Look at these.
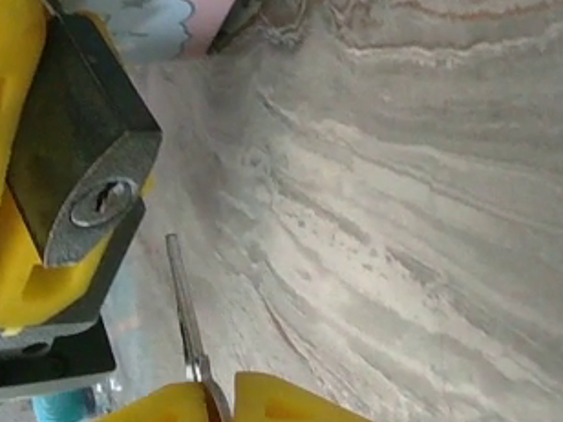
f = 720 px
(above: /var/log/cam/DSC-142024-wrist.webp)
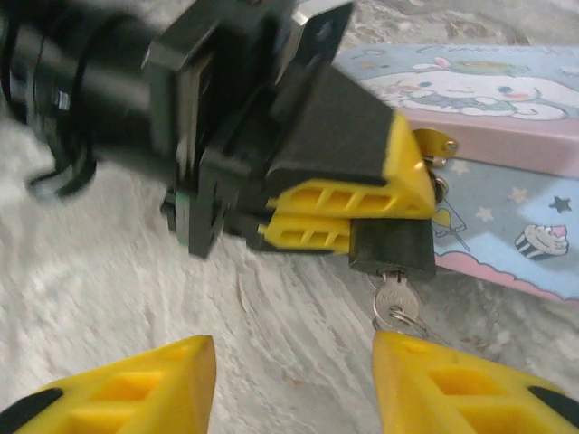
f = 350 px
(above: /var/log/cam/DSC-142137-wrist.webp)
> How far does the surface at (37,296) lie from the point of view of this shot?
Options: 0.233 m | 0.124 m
0.233 m
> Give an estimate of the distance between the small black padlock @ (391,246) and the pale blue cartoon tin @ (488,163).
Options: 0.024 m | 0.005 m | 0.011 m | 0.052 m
0.052 m
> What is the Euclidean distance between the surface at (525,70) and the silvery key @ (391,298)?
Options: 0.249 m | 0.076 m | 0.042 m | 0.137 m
0.137 m
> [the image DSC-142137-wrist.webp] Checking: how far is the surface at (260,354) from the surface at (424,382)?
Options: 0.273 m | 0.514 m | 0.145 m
0.145 m
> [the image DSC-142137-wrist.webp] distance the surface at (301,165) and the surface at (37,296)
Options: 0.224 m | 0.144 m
0.224 m
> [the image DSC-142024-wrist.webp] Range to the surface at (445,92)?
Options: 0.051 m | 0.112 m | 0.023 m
0.112 m
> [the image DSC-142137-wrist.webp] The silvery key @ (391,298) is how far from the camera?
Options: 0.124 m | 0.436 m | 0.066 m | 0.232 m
0.124 m
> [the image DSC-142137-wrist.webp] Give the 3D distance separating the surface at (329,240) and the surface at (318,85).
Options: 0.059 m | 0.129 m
0.059 m
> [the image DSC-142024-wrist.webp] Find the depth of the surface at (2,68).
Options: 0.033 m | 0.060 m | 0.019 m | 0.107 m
0.107 m
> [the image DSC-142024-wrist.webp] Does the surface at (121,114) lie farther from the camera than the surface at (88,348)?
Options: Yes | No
No
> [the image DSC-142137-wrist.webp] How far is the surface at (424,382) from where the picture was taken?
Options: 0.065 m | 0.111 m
0.065 m
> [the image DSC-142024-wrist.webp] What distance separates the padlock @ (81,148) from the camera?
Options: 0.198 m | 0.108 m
0.108 m
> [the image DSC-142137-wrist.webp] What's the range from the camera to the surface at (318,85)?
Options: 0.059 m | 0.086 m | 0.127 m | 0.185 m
0.127 m
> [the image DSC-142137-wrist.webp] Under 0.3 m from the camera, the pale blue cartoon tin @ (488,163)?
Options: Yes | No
Yes
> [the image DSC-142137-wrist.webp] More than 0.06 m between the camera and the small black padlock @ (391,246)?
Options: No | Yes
Yes
